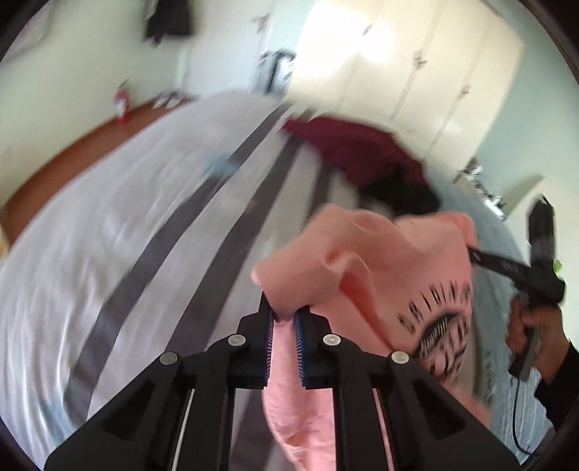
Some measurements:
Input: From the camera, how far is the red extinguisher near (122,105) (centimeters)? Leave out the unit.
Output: 118.9
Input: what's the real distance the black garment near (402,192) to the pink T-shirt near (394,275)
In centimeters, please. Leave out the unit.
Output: 43.0
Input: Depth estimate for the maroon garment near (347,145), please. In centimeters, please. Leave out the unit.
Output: 50.6
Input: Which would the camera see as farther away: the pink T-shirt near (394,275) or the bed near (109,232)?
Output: bed
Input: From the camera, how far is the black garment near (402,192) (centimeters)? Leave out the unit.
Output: 47.8
